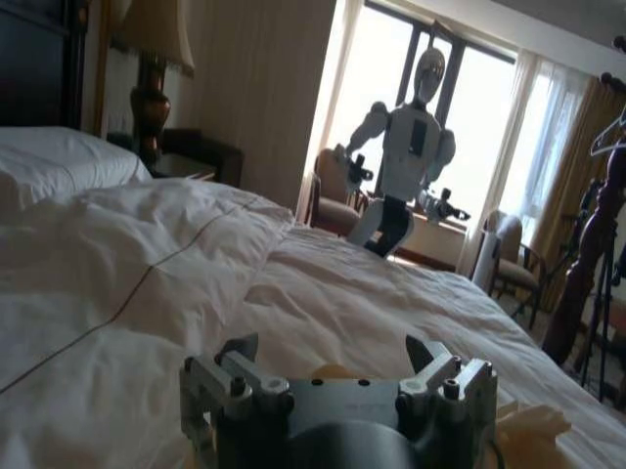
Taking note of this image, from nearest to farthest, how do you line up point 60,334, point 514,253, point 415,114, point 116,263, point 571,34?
point 60,334 → point 116,263 → point 415,114 → point 571,34 → point 514,253

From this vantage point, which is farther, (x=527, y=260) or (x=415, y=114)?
(x=527, y=260)

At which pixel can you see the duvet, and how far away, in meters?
[146,294], 0.581 meters

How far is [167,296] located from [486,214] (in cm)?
466.1

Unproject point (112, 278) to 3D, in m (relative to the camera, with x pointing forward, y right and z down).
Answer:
(0.593, -0.385, 0.058)

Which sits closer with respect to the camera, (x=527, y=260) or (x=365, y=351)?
(x=365, y=351)

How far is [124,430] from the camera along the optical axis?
38.6cm

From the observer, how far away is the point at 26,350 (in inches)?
16.51

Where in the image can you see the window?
(469, 118)

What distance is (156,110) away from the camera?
1840mm

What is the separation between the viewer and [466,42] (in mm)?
4339

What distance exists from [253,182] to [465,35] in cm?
320.6

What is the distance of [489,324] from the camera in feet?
3.892

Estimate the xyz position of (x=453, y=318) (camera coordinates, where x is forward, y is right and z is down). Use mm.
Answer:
(1146, 487, 217)

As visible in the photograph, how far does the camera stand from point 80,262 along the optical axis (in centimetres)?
60.2

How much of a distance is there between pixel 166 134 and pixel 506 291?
419.6cm

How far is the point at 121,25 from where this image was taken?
1.701 m

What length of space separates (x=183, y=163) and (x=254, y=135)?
135.1 centimetres

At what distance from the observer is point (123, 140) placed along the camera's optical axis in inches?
65.62
